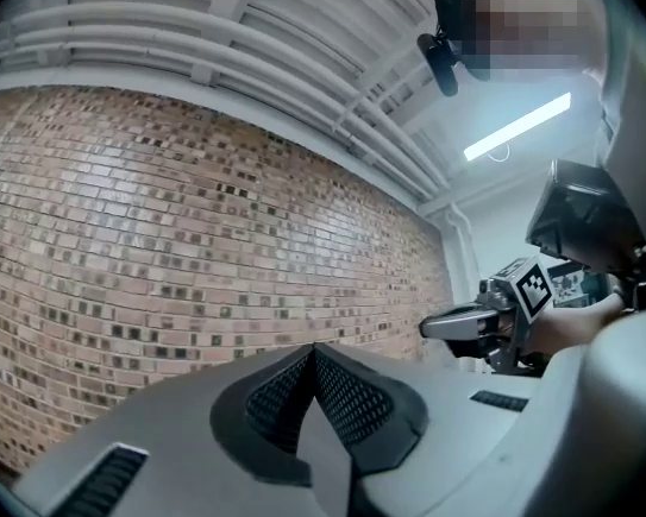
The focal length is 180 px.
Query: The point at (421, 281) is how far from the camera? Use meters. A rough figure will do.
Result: approx. 1.82 m
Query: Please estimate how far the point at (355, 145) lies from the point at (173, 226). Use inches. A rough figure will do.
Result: approx. 72 in
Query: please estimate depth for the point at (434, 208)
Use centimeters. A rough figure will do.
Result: approx. 214 cm
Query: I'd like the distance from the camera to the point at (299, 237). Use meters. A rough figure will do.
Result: approx. 1.02 m
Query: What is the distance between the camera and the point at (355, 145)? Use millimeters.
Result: approx. 1720 mm
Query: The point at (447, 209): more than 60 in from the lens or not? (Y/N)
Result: Y
